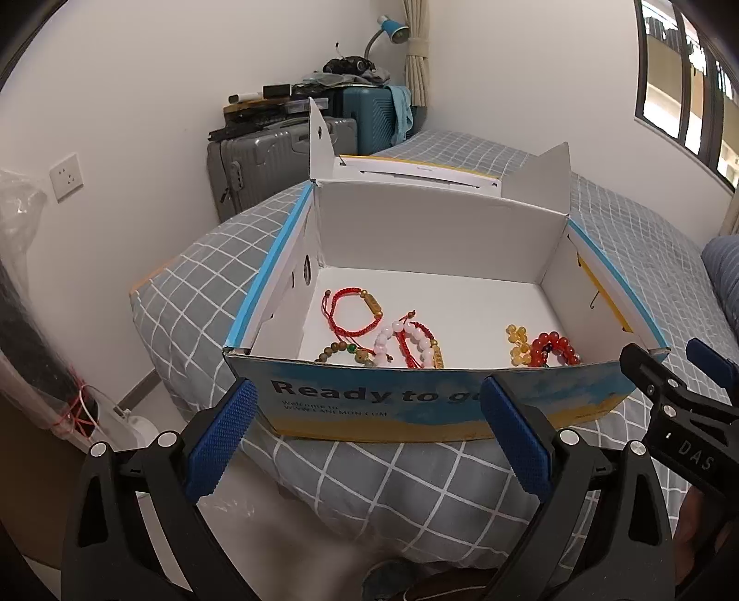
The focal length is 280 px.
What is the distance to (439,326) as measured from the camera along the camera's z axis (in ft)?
1.000

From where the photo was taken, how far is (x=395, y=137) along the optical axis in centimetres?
98.9

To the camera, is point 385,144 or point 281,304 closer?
point 281,304

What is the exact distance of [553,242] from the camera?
0.323 meters

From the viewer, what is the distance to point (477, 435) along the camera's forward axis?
20.3 cm

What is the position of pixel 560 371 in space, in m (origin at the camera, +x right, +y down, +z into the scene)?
(0.109, 0.038, 0.131)

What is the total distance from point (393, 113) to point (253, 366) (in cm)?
112.0

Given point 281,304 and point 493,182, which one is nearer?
point 281,304

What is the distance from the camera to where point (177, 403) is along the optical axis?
0.338m

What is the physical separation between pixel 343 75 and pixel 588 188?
1.051 m

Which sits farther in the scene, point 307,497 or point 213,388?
point 213,388

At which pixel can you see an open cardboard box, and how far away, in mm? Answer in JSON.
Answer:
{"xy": [416, 402], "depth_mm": 154}

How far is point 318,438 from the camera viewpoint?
0.217 m

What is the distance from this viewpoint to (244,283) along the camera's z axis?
335 millimetres

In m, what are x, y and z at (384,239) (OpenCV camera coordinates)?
(0.020, -0.079, 0.340)

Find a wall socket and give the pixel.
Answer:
[67,178]

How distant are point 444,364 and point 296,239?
181 mm

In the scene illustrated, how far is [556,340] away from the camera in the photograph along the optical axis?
10.81 inches

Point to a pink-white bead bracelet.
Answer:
(393, 340)

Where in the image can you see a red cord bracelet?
(354,305)

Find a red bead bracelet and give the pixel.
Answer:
[554, 349]

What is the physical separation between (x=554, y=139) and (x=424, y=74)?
0.629 m

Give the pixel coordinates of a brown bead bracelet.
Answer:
(337, 352)
